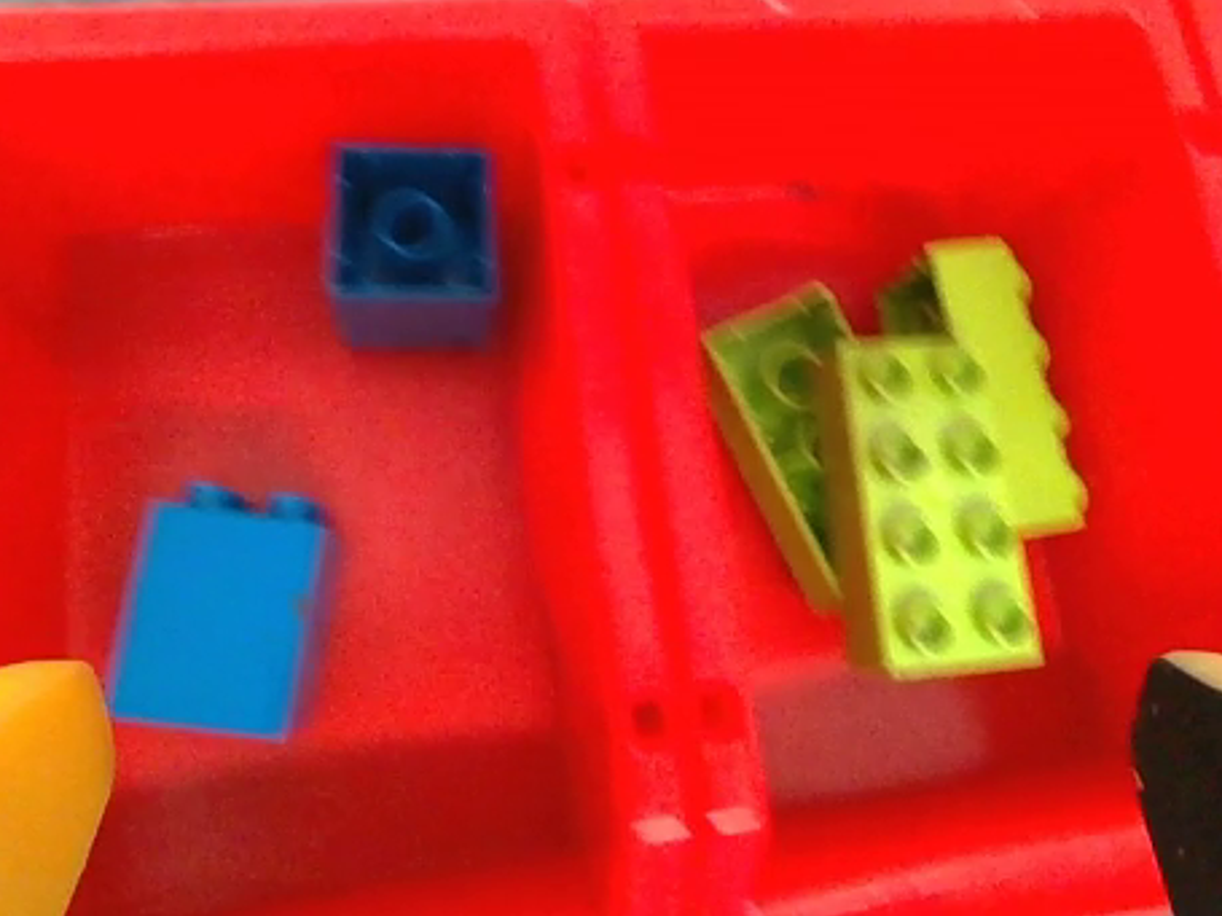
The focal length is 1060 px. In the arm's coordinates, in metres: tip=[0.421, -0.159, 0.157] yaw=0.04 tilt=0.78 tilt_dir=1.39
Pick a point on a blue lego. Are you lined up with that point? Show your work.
Blue lego: pixel (409, 267)
Spot straight below the gripper: (483, 680)
Error right in the picture ≈ -0.020 m
Error up in the picture ≈ 0.079 m
Picture right, in the arm's axes = (cos(yaw), sin(yaw)) = (cos(0.04), sin(0.04)) = (0.999, 0.040)
Picture up, in the arm's axes = (-sin(yaw), cos(yaw)) = (-0.040, 0.999)
Move = error right × picture right + error up × picture up = -0.020 × (0.999, 0.040) + 0.079 × (-0.040, 0.999) = (-0.023, 0.078) m
Goal = tip + move = (0.421, -0.159) + (-0.023, 0.078) = (0.398, -0.081) m
Distance to move = √((-0.023)² + 0.078²) = 0.081 m
Lined up (within 0.02 m)? 0.081 ≥ 0.02, so no
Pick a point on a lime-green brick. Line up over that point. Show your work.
Lime-green brick: pixel (927, 546)
Spot straight below the gripper: (483, 680)
Error right in the picture ≈ 0.080 m
Error up in the picture ≈ 0.024 m
Picture right, in the arm's axes = (cos(yaw), sin(yaw)) = (cos(0.04), sin(0.04)) = (0.999, 0.040)
Picture up, in the arm's axes = (-sin(yaw), cos(yaw)) = (-0.040, 0.999)
Move = error right × picture right + error up × picture up = 0.080 × (0.999, 0.040) + 0.024 × (-0.040, 0.999) = (0.079, 0.027) m
Goal = tip + move = (0.421, -0.159) + (0.079, 0.027) = (0.500, -0.132) m
Distance to move = √(0.079² + 0.027²) = 0.083 m
Already lined up (within 0.02 m)? 0.083 ≥ 0.02, so no
